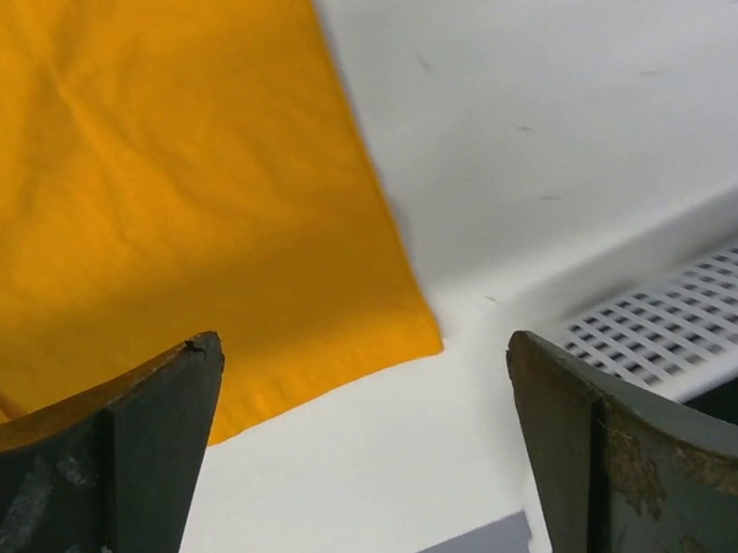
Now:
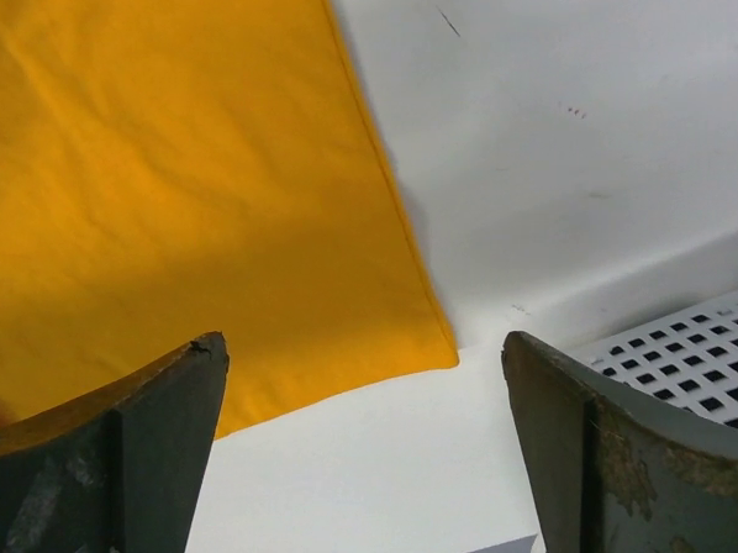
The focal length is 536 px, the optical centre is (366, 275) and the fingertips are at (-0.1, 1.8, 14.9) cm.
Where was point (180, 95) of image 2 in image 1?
[204, 127]
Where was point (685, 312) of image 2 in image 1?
[627, 293]
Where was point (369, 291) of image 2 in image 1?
[364, 290]
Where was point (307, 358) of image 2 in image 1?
[310, 354]
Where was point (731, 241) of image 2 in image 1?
[658, 229]
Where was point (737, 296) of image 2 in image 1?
[667, 276]
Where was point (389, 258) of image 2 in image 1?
[380, 260]
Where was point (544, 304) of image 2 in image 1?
[512, 293]
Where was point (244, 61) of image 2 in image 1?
[258, 97]
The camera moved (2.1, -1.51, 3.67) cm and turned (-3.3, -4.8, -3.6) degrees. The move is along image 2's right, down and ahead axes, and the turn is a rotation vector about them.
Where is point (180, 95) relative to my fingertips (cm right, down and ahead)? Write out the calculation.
In image 1: (204, 127)
Lens distortion: small
Corrected for the turn = (204, 127) rotated by (3.3, 4.8, 3.6) degrees = (260, 88)
Parallax in x = 260 − 180 = 80 px
Pixels from centre = 260 − 366 = -106 px
Depth = (focal length × move right − pixels from centre × move ahead) / parallax = (536 × 2.1 − (-106) × 3.67) / 80 = (1125.6 − (-389.02)) / 80 = 1514.62 / 80 = 18.9 cm
Right of the camera = (x − centre x) × depth / focal length = (180 − 366) × 18.9 / 536 = -6.6 cm
Down from the camera = (y − centre y) × depth / focal length = (95 − 275) × 18.9 / 536 = -6.3 cm
From the fingertips = (right, down, depth) − fingertips = (-6.6, -6.3, 18.9) − (-0.1, 1.8, 14.9) = (-6.5, -8.1, 4.0) cm
Would the fingertips close on that exact spot? no
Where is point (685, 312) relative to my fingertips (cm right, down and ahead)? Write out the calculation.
In image 1: (627, 293)
Lens distortion: small
Corrected for the turn = (627, 293) rotated by (3.3, 4.8, 3.6) degrees = (684, 281)
Parallax in y = 281 − 312 = -31 px
Pixels from centre = 281 − 275 = 6 px
Depth = (focal length × move down − pixels from centre × move ahead) / parallax = (536 × (-1.51) − 6 × 3.67) / (-31) = (-809.36 − 22.02) / (-31) = -831.38 / (-31) = 26.8 cm
Right of the camera ≈ 16.1 cm
Down from the camera ≈ 1.9 cm
From the fingertips = (right, down, depth) − fingertips = (16.1, 1.9, 26.8) − (-0.1, 1.8, 14.9) = (16.2, 0.1, 11.9) cm
Would the fingertips close on that exact spot? no
